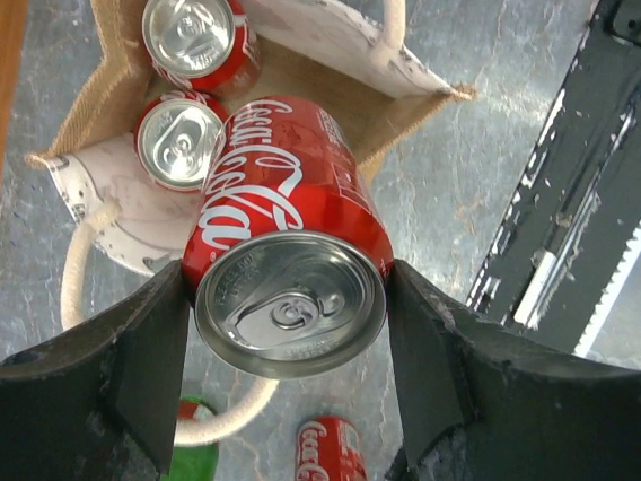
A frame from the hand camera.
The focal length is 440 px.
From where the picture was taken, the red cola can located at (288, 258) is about 117 mm away.
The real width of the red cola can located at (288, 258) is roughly 58 mm.
